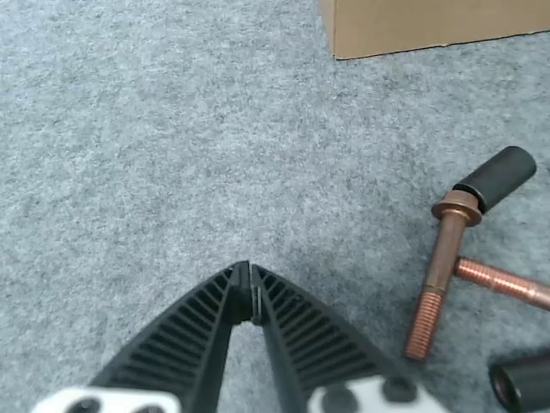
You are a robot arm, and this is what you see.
Which is nearer in depth, the grey carpet located at (130,129) or pixel (79,44)? grey carpet located at (130,129)
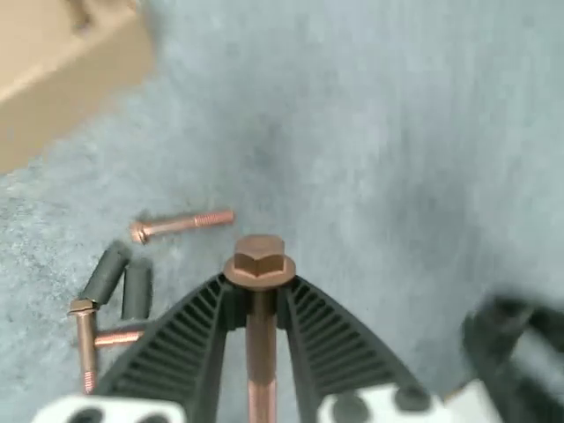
Which is nearer in depth, the copper bolt located at (258,263) or pixel (34,276)? copper bolt located at (258,263)
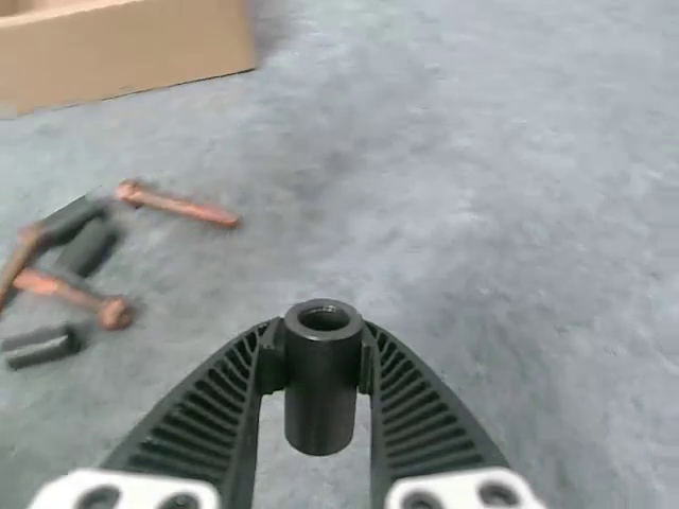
Which is nearer in depth, pixel (171,286) or the black sleeve located at (321,383)? black sleeve located at (321,383)
